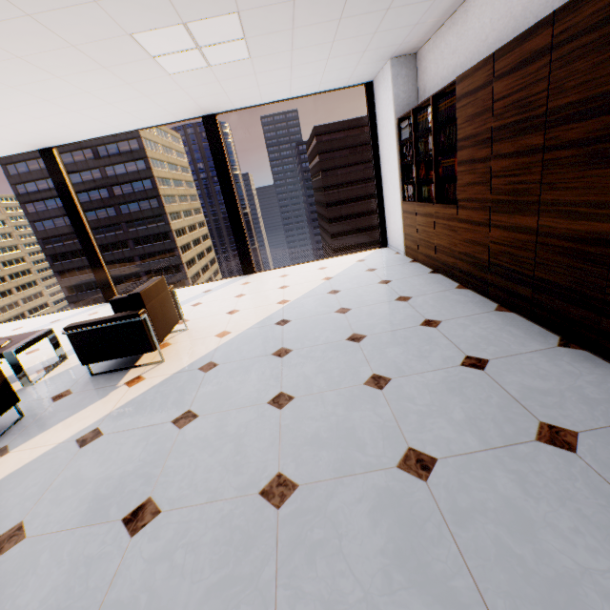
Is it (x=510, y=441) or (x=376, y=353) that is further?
(x=376, y=353)

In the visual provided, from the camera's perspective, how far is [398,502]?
145 centimetres

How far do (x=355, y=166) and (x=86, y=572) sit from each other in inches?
2510

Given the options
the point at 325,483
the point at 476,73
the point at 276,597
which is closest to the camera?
the point at 276,597

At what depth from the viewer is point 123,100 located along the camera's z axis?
4.11 metres

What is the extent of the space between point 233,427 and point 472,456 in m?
1.48

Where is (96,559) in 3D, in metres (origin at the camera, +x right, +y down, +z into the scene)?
(-1.00, 1.22, 1.47)

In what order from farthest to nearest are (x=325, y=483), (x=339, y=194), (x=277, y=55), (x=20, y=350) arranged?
(x=339, y=194) → (x=277, y=55) → (x=20, y=350) → (x=325, y=483)

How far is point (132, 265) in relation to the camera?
63.8 m

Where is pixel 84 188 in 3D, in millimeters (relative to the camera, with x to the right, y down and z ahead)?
(-42185, -22323, 58312)

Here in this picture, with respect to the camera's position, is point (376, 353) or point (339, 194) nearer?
point (376, 353)

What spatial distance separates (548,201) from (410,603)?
8.55ft

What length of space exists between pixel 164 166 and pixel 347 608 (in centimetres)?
7610

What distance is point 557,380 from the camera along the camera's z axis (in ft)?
6.52

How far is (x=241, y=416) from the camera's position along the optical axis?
7.34 feet

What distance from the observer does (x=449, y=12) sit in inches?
138

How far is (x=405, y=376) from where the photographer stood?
91.5 inches

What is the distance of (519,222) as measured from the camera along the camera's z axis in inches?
102

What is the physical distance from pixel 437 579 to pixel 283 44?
4.66 meters

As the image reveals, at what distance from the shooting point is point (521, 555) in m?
1.17

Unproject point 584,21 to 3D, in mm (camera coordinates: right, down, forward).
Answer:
(1627, -1650, 1774)

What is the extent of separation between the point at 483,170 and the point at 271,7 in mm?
2443
